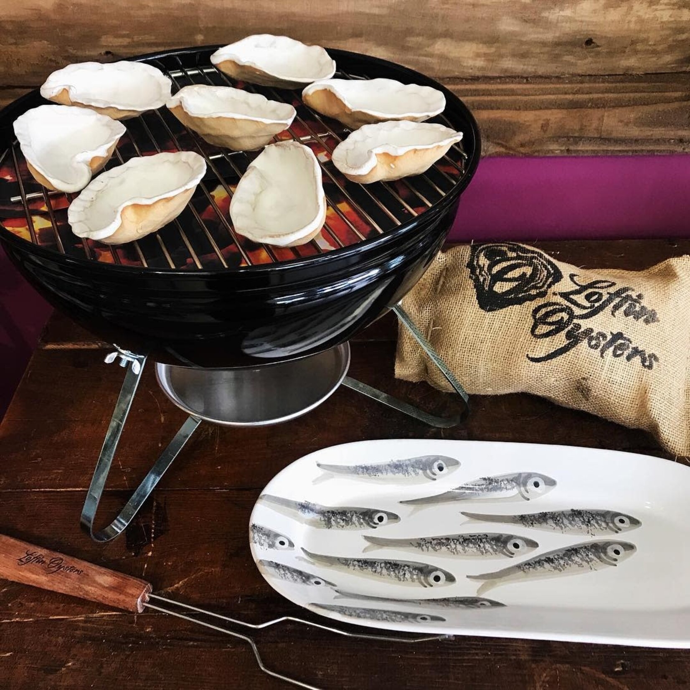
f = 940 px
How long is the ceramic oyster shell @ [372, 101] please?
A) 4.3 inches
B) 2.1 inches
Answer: A
